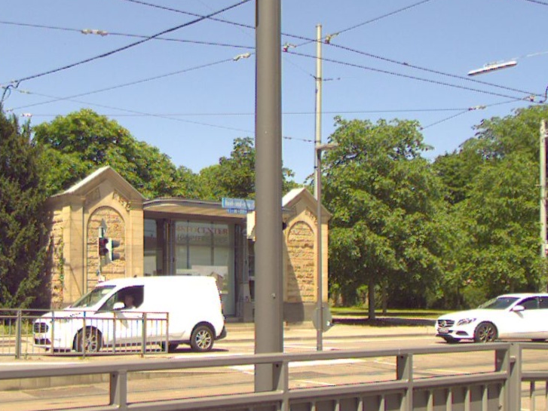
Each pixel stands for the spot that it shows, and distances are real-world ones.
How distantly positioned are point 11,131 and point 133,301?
9.58 metres

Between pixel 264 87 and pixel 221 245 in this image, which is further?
pixel 221 245

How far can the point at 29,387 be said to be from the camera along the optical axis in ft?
34.6

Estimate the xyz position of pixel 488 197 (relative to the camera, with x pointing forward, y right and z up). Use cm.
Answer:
(4411, 1126, 25)

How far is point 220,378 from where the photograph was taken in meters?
12.1

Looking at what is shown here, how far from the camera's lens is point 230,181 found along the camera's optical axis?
1693 inches

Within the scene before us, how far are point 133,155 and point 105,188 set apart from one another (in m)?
22.9

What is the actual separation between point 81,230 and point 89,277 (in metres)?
1.53

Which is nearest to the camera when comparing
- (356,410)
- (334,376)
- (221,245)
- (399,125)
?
(356,410)

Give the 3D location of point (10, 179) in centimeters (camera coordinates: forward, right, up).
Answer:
(2275, -835, 90)

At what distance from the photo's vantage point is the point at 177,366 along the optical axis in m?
13.1

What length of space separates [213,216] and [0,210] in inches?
347

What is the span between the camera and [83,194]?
23906 millimetres

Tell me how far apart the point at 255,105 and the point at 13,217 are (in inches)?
855

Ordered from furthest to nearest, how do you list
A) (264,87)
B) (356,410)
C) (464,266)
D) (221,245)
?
(464,266), (221,245), (356,410), (264,87)

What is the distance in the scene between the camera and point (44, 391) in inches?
399

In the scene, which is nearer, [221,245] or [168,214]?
[168,214]

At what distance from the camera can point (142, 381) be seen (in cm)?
1151

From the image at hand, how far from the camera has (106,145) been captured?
1730 inches

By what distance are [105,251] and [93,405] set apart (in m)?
13.7

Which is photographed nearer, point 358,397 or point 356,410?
point 356,410

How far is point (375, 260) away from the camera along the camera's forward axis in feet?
117

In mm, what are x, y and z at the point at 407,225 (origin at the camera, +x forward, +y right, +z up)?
(34746, 5609, -911)
